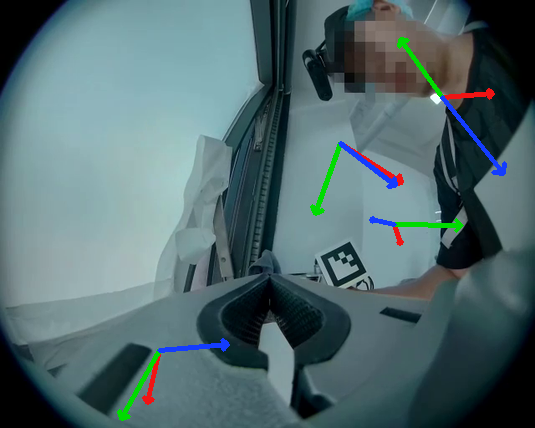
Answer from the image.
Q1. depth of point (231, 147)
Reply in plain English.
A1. 297 millimetres or so.

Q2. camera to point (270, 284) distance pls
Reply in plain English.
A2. It's about 96 millimetres away.

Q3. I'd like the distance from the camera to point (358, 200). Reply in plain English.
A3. Looks like 317 millimetres.

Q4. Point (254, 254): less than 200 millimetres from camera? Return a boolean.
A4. false

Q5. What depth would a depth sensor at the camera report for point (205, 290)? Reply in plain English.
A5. It's 74 millimetres away.

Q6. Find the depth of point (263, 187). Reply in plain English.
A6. 294 millimetres from the camera.

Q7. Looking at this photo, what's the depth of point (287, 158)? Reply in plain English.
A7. Estimated at 363 millimetres.

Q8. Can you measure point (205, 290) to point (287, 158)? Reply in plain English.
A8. Straight line: 377 millimetres.

